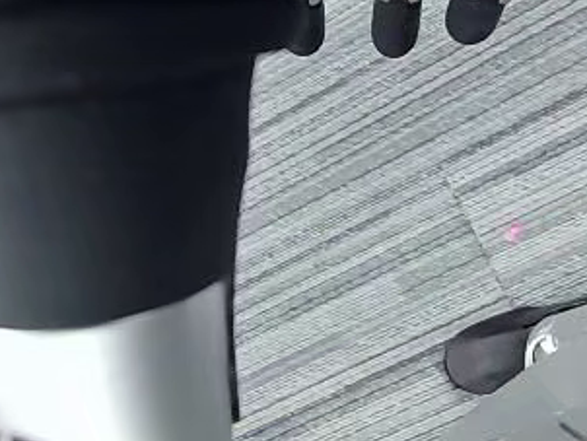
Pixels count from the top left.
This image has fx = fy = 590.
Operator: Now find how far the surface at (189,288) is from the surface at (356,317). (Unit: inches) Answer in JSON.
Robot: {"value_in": 22.4}
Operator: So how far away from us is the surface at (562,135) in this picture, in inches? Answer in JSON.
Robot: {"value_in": 21.9}
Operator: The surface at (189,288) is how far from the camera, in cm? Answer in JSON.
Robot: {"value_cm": 5.7}
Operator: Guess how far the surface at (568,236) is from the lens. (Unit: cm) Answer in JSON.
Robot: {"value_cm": 55.0}
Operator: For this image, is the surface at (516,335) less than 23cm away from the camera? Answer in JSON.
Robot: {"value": false}
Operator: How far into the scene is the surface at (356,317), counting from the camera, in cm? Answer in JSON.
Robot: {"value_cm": 61.2}
